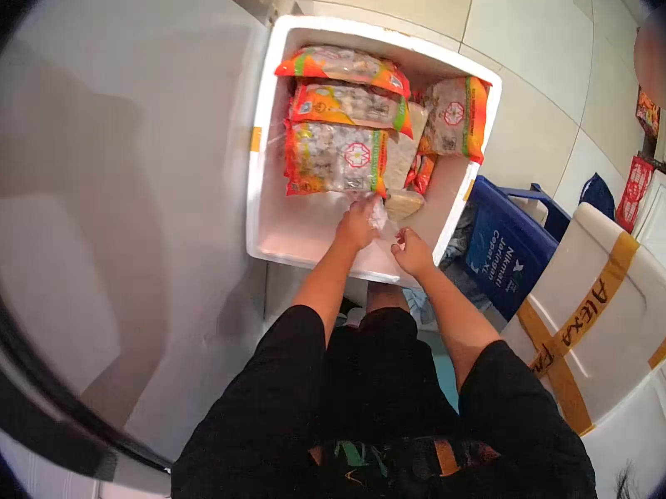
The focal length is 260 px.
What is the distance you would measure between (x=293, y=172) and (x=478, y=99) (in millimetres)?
398

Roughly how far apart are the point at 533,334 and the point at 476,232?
446 mm

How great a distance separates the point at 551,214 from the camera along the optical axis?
0.67 metres

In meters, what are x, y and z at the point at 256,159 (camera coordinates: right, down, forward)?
(-0.142, -0.166, 0.441)

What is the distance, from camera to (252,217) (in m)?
0.51

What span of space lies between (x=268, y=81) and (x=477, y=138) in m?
0.37

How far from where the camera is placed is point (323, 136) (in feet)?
1.55

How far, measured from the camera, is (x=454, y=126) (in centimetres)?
39.7

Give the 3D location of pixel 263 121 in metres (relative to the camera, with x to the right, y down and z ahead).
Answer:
(-0.124, -0.227, 0.403)

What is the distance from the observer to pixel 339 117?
0.41 metres

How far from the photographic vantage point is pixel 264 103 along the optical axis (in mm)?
385

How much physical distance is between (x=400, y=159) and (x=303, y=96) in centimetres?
25.3

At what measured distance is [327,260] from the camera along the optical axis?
44.0 cm

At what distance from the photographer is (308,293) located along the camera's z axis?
383 millimetres

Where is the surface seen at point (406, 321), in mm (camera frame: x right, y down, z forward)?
(182, 179, 606)

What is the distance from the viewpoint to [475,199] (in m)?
0.74
